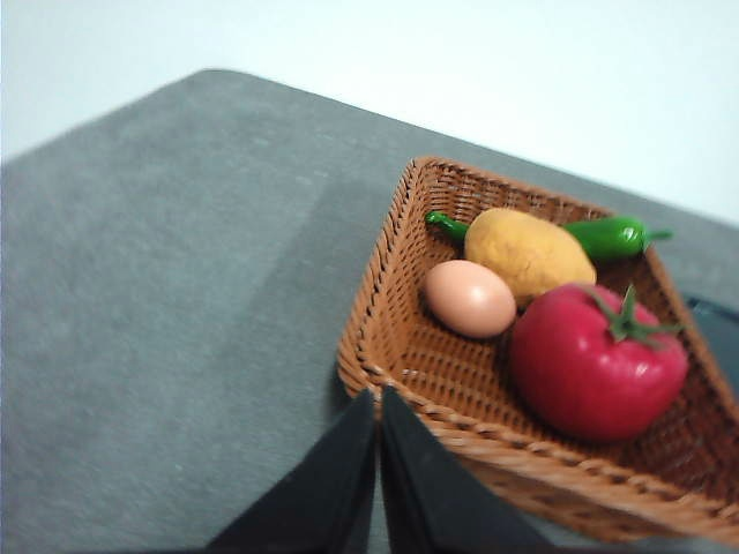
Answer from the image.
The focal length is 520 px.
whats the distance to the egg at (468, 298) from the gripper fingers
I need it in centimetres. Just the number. 19.5
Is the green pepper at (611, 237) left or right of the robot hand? right
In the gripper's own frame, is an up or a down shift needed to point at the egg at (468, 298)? down
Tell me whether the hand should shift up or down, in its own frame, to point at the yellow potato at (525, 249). down
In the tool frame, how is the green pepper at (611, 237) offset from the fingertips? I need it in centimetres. right: 16.9, down: 3.6, forward: 26.7
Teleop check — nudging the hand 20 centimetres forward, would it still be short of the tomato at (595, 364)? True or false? false
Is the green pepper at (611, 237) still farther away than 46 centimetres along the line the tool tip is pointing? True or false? false
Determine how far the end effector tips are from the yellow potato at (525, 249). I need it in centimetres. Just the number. 24.1
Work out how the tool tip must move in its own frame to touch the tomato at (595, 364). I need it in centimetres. right: 10.0, down: 5.3, forward: 11.2
